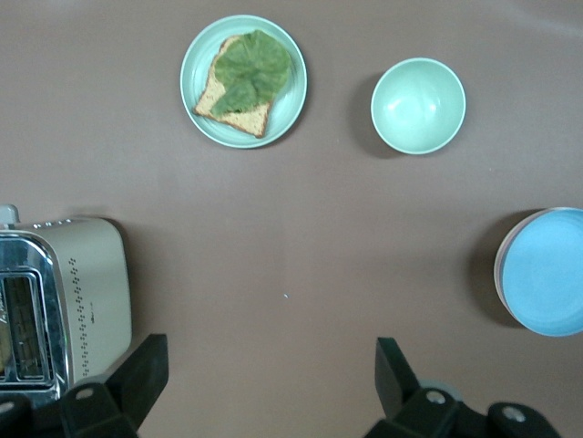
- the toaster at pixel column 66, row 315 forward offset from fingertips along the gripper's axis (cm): 28
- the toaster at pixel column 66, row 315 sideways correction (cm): left 29
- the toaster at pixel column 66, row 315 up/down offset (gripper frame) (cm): down 8
